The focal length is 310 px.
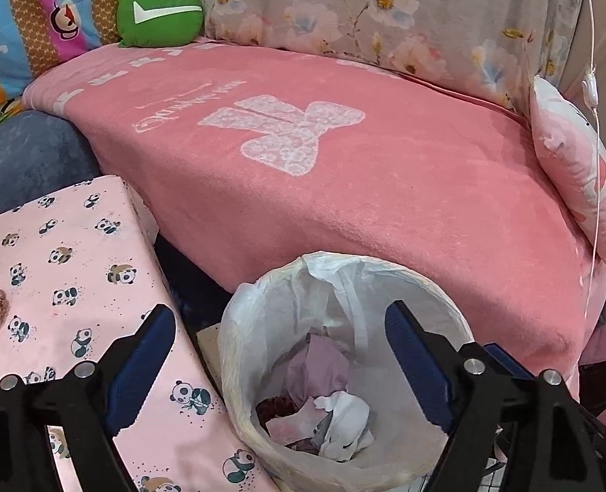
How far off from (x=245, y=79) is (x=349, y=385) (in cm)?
65.1

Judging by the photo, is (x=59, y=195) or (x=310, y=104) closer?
(x=59, y=195)

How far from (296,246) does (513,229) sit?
315 millimetres

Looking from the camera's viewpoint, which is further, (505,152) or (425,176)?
(505,152)

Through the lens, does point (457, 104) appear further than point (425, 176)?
Yes

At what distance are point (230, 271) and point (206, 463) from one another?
0.320 m

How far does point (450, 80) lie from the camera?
70.7 cm

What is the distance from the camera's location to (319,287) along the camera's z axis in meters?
0.333

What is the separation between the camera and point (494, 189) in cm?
41.9

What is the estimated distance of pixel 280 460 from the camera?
183mm

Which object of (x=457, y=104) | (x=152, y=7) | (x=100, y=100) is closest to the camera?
(x=100, y=100)

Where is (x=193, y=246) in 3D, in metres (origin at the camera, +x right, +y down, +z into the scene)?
(-0.188, 0.002, 0.502)

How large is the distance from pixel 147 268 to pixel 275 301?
5.70 inches

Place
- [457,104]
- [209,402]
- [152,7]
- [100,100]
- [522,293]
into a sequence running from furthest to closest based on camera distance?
[152,7]
[457,104]
[100,100]
[522,293]
[209,402]

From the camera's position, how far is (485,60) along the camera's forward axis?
609mm

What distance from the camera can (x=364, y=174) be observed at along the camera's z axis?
0.399 meters

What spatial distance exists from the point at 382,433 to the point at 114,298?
378 millimetres

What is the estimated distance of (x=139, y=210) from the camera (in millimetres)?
487

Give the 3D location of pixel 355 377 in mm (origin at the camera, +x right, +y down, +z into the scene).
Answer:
(81, 200, 430)

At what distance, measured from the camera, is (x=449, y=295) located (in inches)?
12.53

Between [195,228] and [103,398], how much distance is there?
431 millimetres

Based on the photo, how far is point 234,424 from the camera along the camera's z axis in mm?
200

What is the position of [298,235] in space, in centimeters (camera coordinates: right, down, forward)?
(-0.5, -1.3, 37.3)
